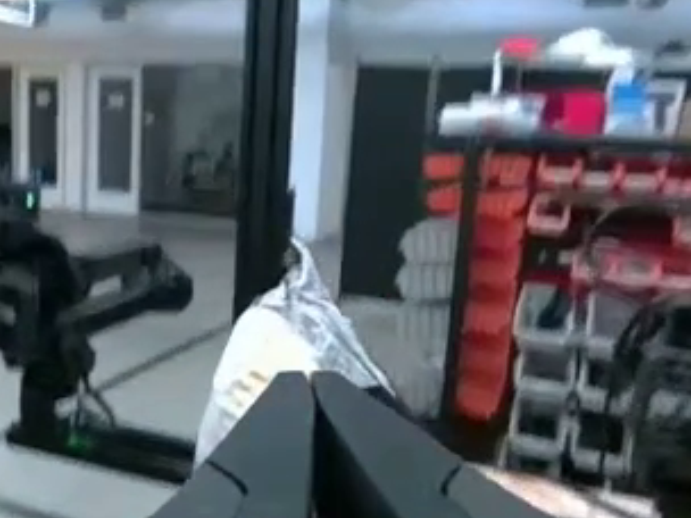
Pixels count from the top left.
Q: What is the depth value of the surface at (542, 248)? Use metres.
A: I'd estimate 2.39 metres.
Q: Is the surface at (103, 191) nearer to the point the photo was taken from than the surface at (444, 371)? Return a boolean.
A: false
Q: How far away from the viewer does the surface at (53, 344) sit? Use metres.
A: Around 0.70 metres.
Q: Need depth of the surface at (501, 241) from the camera. Use metres.
A: Around 2.52 metres.
Q: distance camera the surface at (5, 489)
Use metres.
A: The surface at (5, 489) sits about 2.18 metres away.
Q: Please tell me the depth of the surface at (517, 278) as seen from the camera. Use metres.
A: Roughly 2.45 metres.
